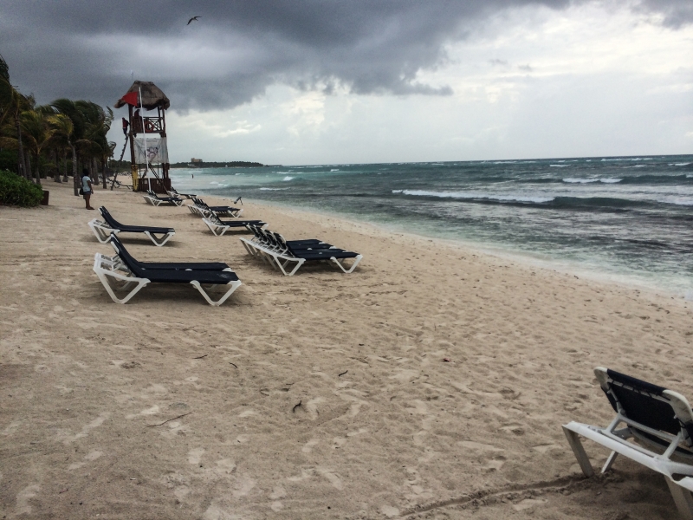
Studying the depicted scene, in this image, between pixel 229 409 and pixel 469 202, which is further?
pixel 469 202

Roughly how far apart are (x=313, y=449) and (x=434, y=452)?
32.7 inches

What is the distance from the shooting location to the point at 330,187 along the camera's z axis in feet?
159

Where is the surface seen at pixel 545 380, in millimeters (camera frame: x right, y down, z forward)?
(1864, 1125, 4605)

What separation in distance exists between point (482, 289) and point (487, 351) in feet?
9.30

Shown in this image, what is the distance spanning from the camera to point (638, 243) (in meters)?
14.3

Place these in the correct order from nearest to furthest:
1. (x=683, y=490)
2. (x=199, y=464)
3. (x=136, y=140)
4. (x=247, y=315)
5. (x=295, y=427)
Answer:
(x=683, y=490) → (x=199, y=464) → (x=295, y=427) → (x=247, y=315) → (x=136, y=140)

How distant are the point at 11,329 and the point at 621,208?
2580cm

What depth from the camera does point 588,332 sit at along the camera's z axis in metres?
6.04

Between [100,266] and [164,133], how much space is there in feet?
85.4

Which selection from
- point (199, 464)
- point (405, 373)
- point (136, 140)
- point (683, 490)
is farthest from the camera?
point (136, 140)

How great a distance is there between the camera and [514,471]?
3.21 metres

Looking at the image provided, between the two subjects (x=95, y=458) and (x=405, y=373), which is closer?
(x=95, y=458)

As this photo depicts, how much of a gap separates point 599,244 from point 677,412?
12.8m

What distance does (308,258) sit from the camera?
8.69 m

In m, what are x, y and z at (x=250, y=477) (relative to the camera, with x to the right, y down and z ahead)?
(-0.58, 1.31, 2.97)

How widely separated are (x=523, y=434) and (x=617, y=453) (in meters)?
0.63

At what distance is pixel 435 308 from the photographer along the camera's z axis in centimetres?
681

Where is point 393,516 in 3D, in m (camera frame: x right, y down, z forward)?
(0.26, 1.42, 2.73)

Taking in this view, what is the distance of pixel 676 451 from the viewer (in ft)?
9.50

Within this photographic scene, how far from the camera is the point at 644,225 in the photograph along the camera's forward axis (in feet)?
59.3

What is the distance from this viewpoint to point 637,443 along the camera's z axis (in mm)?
3537

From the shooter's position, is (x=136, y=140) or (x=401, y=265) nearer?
(x=401, y=265)
